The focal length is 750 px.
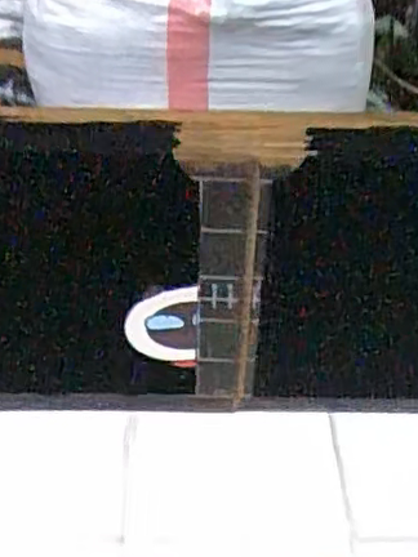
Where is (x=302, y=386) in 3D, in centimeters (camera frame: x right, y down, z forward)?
(18.8, 21.6, 154.6)

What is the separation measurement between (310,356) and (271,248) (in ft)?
0.951

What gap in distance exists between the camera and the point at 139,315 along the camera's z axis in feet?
4.577

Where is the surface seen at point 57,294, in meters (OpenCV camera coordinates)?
(-0.284, 0.030, 1.406)

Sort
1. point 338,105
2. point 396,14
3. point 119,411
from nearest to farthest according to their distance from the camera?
point 338,105 → point 119,411 → point 396,14

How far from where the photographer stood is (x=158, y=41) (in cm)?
118.6

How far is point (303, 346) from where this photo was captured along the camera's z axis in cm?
148.3

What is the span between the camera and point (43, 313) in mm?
1425

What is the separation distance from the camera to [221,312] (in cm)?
139.8

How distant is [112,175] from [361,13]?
0.483 m

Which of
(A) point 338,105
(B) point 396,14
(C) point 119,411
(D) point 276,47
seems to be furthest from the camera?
(B) point 396,14

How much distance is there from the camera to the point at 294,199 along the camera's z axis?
4.089ft

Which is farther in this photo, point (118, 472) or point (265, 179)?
point (118, 472)

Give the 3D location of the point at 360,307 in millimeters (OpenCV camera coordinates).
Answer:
(283, 53, 1425)

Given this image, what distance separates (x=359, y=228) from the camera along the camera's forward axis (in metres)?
1.301

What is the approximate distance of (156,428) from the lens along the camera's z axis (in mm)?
1570

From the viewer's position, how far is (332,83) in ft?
4.149

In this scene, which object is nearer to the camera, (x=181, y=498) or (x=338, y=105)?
(x=338, y=105)

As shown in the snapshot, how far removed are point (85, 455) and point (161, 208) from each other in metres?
0.607

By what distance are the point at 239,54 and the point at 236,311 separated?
46.8 cm

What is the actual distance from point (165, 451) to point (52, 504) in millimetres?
287

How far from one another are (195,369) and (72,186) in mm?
443
